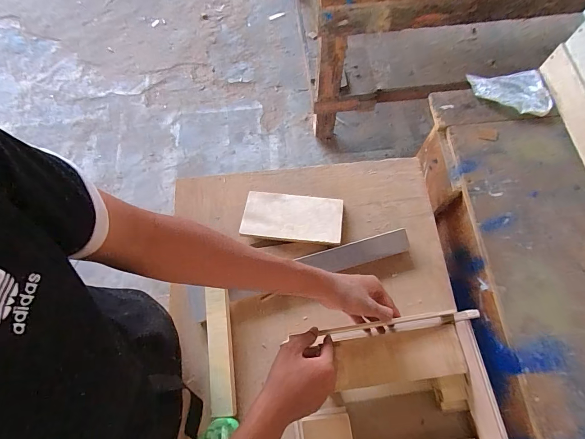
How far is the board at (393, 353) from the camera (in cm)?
49.2
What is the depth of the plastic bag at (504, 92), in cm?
72.6
